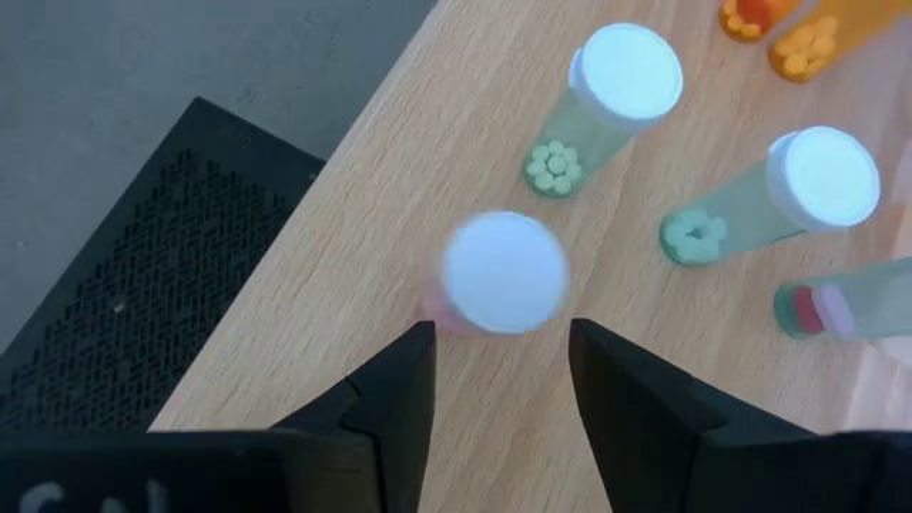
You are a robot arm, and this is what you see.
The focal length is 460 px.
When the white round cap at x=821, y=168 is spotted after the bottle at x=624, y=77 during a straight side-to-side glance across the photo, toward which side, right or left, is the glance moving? right
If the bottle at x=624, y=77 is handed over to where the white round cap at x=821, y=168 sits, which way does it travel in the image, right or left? right
